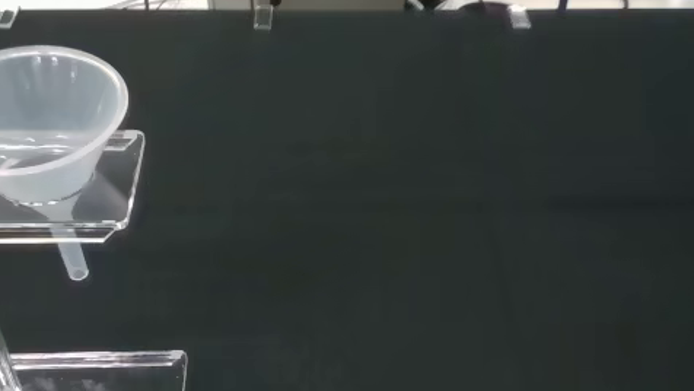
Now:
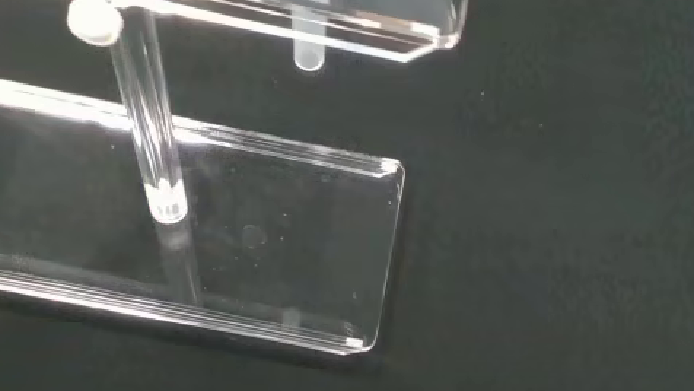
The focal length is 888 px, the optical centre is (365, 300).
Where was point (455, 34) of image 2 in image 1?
[125, 219]
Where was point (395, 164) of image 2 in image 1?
[180, 352]
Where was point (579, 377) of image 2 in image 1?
out of view
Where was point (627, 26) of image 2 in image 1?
[332, 243]
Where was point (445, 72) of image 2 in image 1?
[210, 292]
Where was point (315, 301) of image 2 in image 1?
out of view
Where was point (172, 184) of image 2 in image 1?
[14, 389]
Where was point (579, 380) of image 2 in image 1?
out of view
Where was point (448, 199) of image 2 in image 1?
[220, 367]
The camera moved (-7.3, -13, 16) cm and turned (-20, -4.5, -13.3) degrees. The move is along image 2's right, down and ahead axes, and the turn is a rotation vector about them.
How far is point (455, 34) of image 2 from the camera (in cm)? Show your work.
Same point in image 1: (125, 219)
Lens distortion: small
Corrected for the turn = (125, 219) rotated by (20, 4.5, 13.3) degrees = (242, -163)
Disparity in x = 242 − 455 = -213 px
Pixels from centre = 242 − 365 = -123 px
Depth = (focal length × move right − pixels from centre × move ahead) ÷ disparity = (888 × (-7.3) − (-123) × 16) ÷ (-213) = (-6482.4 − (-1968)) ÷ (-213) = -4514.4 ÷ (-213) = 21.2 cm
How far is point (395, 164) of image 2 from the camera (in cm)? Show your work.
Same point in image 1: (180, 352)
Lens distortion: small
Corrected for the turn = (180, 352) rotated by (20, 4.5, 13.3) degrees = (274, 0)
Disparity in y = 0 − 164 = -164 px
Pixels from centre = 0 − 300 = -300 px
Depth = (focal length × move down − pixels from centre × move ahead) ÷ disparity = (888 × (-13) − (-300) × 16) ÷ (-164) = (-11544 − (-4800)) ÷ (-164) = -6744 ÷ (-164) = 41.1 cm
